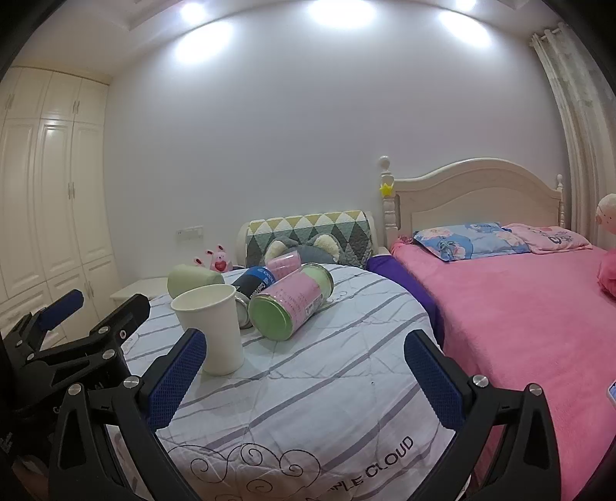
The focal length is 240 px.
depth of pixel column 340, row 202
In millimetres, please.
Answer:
1322 mm
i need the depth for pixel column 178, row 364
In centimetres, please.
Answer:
7.8 cm
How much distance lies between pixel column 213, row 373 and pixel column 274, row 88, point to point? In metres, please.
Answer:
1.505 m
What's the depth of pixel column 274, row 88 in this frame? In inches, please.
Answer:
45.2 in
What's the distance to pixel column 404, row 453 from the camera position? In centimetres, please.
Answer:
12.7 cm
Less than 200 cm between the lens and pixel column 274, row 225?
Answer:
Yes
